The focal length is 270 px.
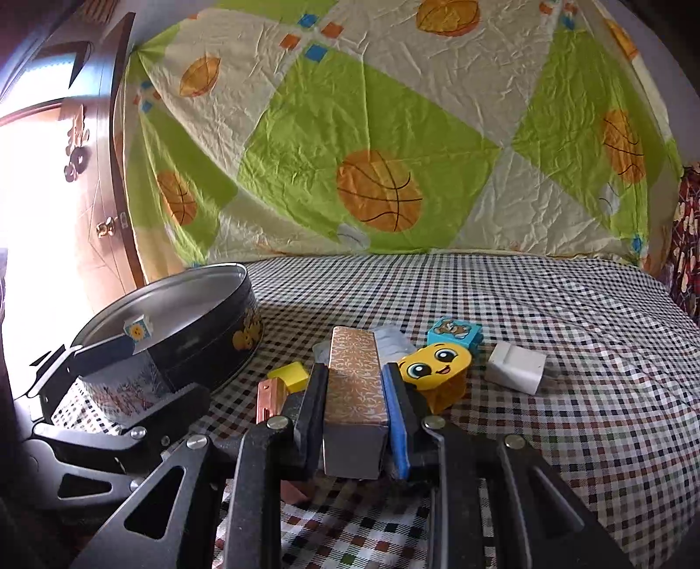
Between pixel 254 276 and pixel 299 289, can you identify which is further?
pixel 254 276

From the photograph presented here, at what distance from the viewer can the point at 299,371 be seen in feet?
0.630

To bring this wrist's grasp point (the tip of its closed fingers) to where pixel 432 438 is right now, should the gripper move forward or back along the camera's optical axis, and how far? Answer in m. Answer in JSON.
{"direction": "back", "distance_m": 0.060}

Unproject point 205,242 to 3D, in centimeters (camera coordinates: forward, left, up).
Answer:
(59.0, 36.9, 14.8)

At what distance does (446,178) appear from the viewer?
1.366ft

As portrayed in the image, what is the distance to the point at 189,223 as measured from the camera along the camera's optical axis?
22.56 inches

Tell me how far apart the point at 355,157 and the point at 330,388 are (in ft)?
1.452

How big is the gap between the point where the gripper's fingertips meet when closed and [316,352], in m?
0.105

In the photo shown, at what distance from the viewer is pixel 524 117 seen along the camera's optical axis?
1.049ft

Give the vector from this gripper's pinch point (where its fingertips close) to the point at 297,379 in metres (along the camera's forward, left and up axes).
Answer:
(0.055, 0.041, -0.019)

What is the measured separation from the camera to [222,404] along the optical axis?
20.0 cm

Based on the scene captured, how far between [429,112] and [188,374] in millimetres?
504

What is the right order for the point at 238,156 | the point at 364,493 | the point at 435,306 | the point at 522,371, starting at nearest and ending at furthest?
the point at 364,493
the point at 522,371
the point at 435,306
the point at 238,156

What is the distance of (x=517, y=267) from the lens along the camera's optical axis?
0.402 m

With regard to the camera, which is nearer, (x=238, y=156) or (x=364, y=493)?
(x=364, y=493)

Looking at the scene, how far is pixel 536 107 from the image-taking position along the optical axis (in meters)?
0.302

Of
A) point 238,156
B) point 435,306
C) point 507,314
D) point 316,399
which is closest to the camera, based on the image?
point 316,399

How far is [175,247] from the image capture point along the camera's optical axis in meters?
0.630

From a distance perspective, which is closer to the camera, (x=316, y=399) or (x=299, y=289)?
(x=316, y=399)

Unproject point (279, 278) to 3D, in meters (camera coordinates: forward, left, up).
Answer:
(0.481, 0.135, 0.042)

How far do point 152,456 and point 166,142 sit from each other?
75.3 cm

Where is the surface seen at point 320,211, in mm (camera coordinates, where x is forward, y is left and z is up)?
(507, 65, 178)

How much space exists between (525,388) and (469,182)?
373mm

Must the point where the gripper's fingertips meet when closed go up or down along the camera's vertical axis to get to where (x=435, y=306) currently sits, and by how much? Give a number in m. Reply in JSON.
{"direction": "up", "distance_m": 0.031}

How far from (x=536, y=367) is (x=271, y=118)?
57.2 cm

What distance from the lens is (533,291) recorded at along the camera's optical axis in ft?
1.059

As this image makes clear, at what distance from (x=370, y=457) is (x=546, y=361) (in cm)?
19.9
